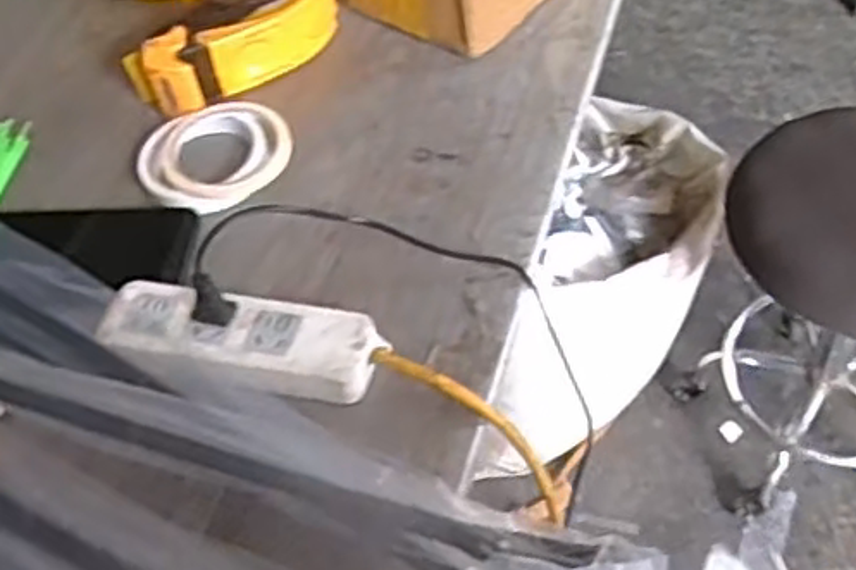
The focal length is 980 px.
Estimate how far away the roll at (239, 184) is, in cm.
73.5
